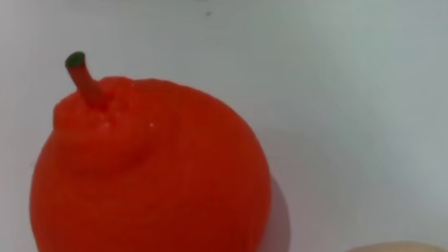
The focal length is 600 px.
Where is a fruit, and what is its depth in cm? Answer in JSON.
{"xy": [146, 181], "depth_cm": 20.2}
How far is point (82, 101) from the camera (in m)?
0.207
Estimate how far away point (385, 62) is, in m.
0.294
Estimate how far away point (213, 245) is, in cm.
21.0
